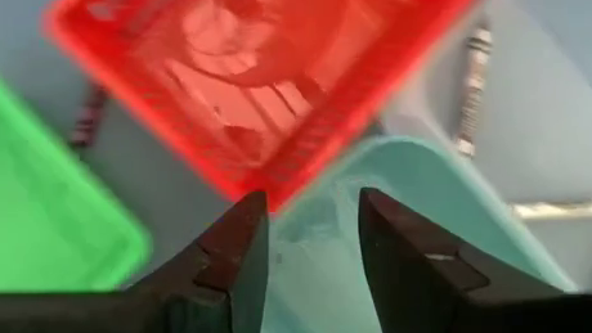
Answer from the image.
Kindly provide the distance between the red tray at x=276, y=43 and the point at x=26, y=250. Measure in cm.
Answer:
15.7
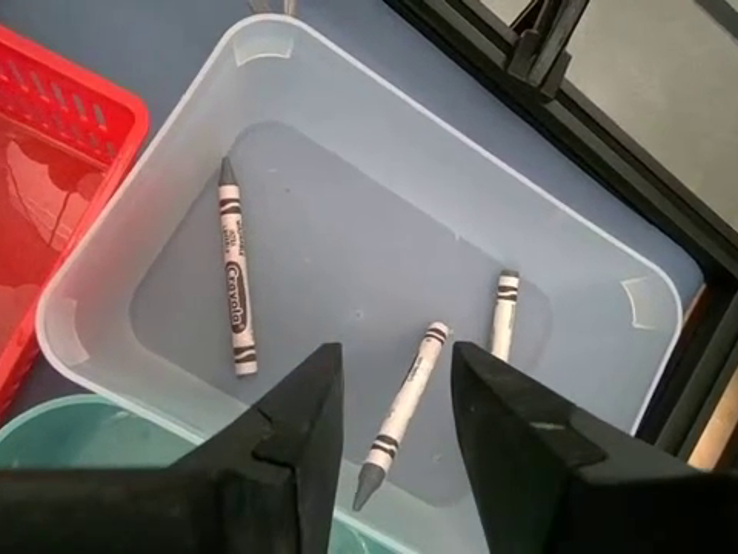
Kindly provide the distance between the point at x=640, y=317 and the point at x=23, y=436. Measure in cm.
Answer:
21.4
